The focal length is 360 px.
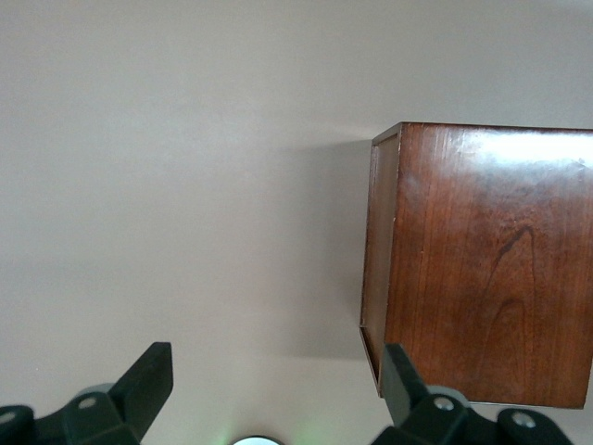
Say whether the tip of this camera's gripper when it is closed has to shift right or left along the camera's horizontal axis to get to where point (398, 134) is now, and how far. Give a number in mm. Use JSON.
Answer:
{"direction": "right", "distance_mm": 127}

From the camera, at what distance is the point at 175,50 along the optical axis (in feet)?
2.01

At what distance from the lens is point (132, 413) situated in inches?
4.59

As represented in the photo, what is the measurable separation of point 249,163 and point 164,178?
157 millimetres

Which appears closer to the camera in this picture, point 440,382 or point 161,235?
point 440,382

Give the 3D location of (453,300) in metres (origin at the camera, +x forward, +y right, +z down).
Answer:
(0.436, 0.188, 0.091)

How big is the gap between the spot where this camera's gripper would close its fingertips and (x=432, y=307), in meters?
0.33

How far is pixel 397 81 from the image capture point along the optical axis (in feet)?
1.98

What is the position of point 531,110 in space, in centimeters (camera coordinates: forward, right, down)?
(60.2, 39.2, -19.6)

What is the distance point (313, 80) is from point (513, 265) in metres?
0.42

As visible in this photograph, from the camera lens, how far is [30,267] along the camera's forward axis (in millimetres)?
678

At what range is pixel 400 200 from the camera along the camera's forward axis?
1.389 feet

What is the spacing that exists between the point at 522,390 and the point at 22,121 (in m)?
0.90

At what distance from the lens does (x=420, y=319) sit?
441 mm

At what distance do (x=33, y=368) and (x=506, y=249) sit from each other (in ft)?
2.82

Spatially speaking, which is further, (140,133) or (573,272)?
(140,133)

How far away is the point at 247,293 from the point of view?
0.67 meters

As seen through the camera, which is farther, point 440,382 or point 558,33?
point 558,33

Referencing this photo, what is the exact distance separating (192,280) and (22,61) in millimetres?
485

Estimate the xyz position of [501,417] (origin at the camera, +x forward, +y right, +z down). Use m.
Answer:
(0.097, 0.055, 0.052)

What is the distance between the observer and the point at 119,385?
11.7 centimetres

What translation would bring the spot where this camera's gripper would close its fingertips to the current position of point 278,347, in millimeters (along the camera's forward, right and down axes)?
(514, -29, 166)

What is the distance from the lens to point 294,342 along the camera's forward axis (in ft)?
2.21

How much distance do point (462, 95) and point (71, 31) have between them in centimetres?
68.0

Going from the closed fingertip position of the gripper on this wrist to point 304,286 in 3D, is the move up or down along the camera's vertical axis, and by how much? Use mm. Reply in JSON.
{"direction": "down", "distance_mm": 47}
